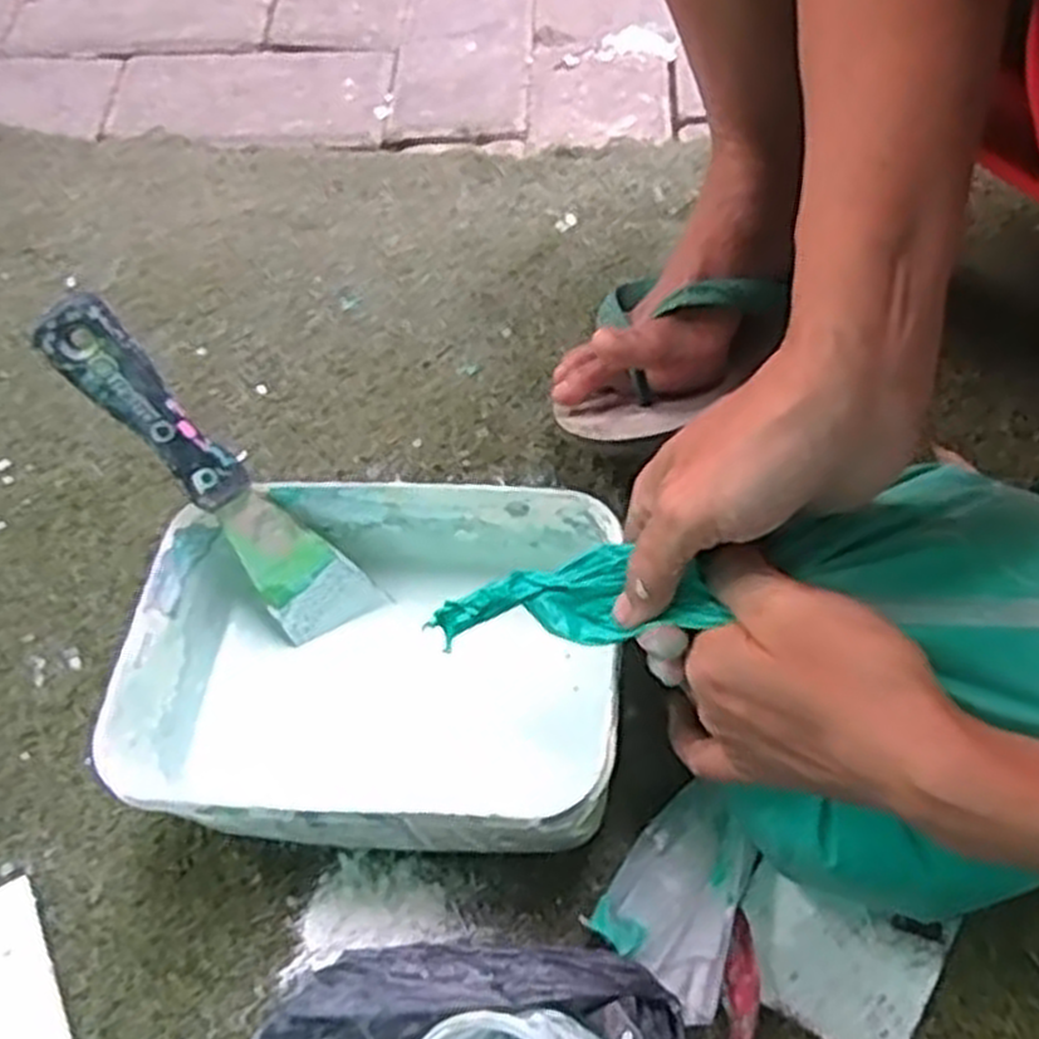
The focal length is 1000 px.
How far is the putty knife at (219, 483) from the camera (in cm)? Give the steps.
Edges: (44, 315), (343, 623)
True size across the view ≈ 17.9 cm
Size in pixels = sqrt((343 - 44)^2 + (623 - 315)^2) = 429 px
Depth = focal length * true size / size in pixels = 1000 * 17.9 / 429 = 41.7 cm
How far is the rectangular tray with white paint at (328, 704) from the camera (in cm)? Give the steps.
Edges: (112, 668), (621, 665)
True size across the view ≈ 21.8 cm
Size in pixels = sqrt((621 - 112)^2 + (668 - 665)^2) = 509 px
Depth = focal length * true size / size in pixels = 1000 * 21.8 / 509 = 42.8 cm
